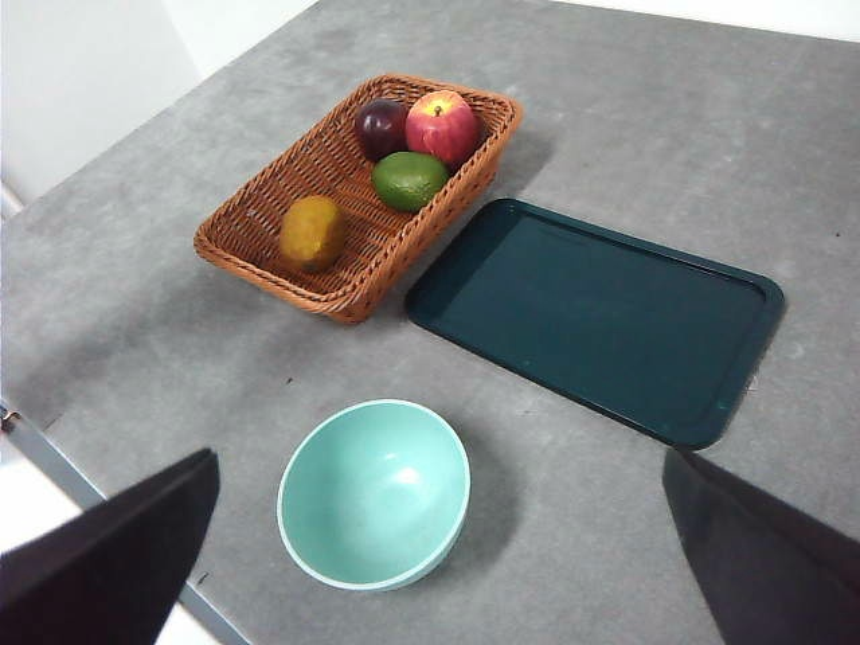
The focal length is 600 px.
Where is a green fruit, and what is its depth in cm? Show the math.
Pixel: (410, 180)
Opposite edges: (382, 202), (430, 155)
Size in the image = sqrt((430 - 382)^2 + (202 - 155)^2) = 67 px
Actual size: about 6.1 cm
Depth = focal length * actual size / size in the image = 600 * 6.1 / 67 = 54.6 cm
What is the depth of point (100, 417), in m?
0.513
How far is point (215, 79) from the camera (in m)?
0.847
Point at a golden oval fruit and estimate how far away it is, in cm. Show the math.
Pixel: (312, 231)
Opposite edges: (308, 274), (318, 195)
Size in the image = sqrt((318 - 308)^2 + (274 - 195)^2) = 80 px
Actual size: about 7.2 cm
Depth = focal length * actual size / size in the image = 600 * 7.2 / 80 = 54.0 cm
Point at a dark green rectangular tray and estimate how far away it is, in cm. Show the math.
Pixel: (598, 316)
Opposite edges: (456, 239), (752, 378)
Size in the image = sqrt((752 - 456)^2 + (378 - 239)^2) = 327 px
Actual size: about 26.8 cm
Depth = focal length * actual size / size in the image = 600 * 26.8 / 327 = 49.2 cm
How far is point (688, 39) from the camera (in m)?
0.695
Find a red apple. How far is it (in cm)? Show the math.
Pixel: (442, 125)
Opposite edges: (409, 110), (475, 142)
Size in the image = sqrt((475 - 409)^2 + (142 - 110)^2) = 73 px
Actual size: about 6.8 cm
Depth = focal length * actual size / size in the image = 600 * 6.8 / 73 = 55.9 cm
